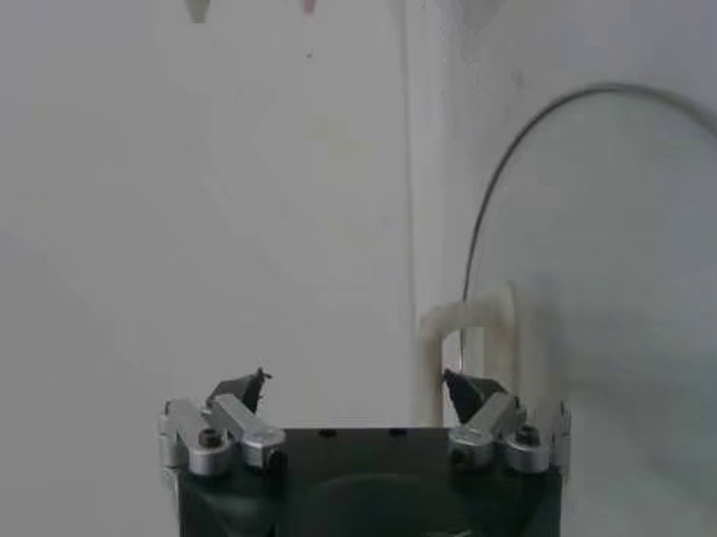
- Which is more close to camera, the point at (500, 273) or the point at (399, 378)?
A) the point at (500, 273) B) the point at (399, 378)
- A) the point at (500, 273)
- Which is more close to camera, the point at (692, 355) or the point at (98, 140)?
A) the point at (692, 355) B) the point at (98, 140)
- A) the point at (692, 355)
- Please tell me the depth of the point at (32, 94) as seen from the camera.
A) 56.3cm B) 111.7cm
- A) 56.3cm
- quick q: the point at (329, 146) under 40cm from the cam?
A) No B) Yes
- A) No
